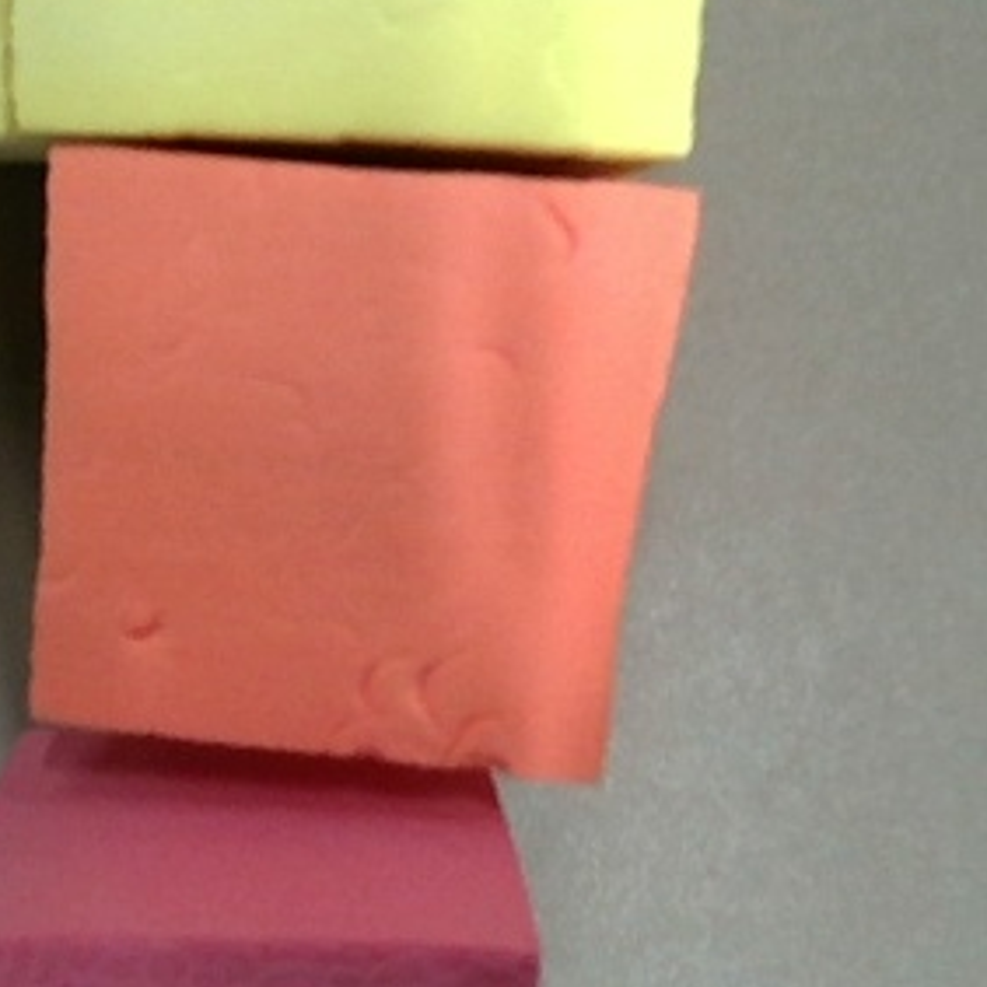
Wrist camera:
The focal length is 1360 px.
Measured across, the orange block comes to 59 mm.
